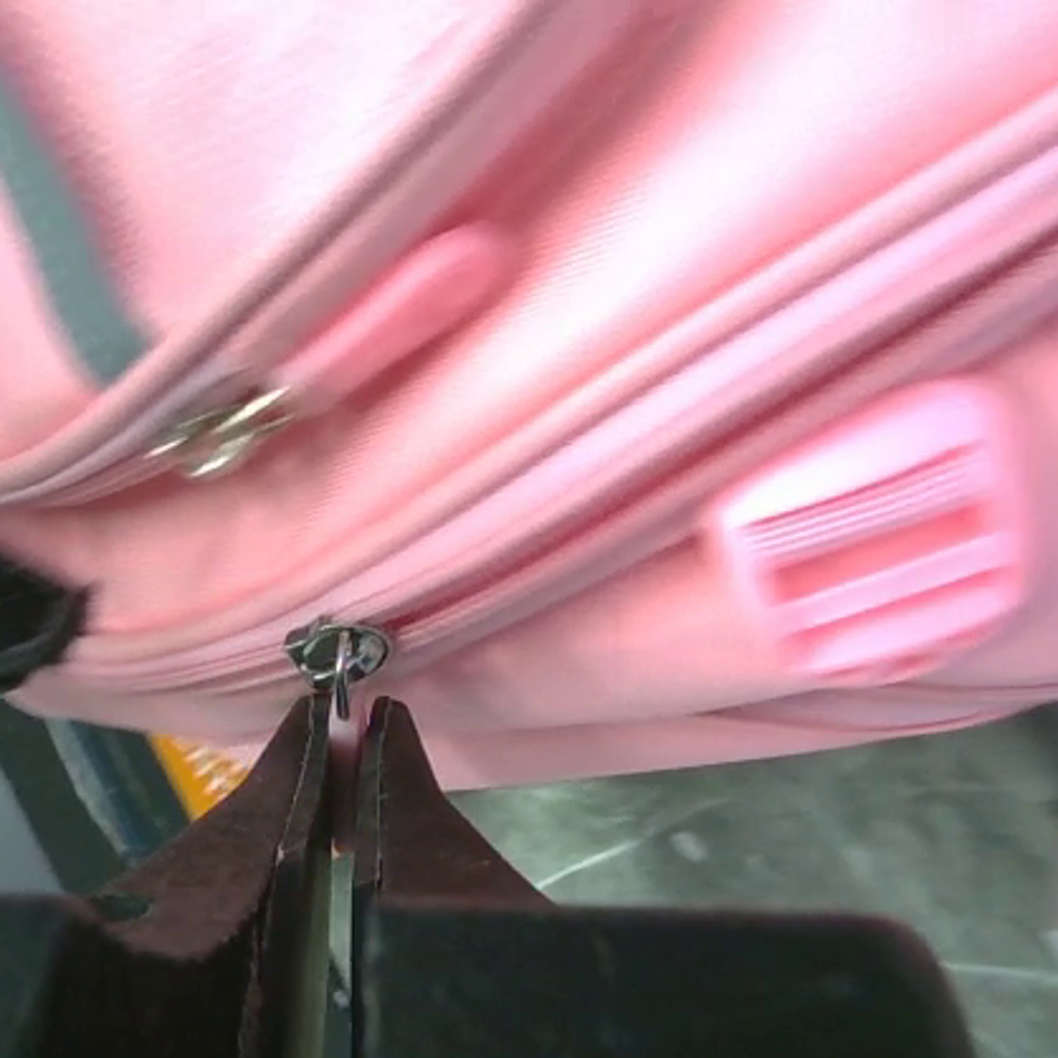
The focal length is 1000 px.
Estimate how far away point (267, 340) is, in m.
0.112
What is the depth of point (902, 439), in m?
0.101
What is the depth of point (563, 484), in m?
0.109
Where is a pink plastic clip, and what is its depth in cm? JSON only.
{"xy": [877, 565], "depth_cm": 10.6}
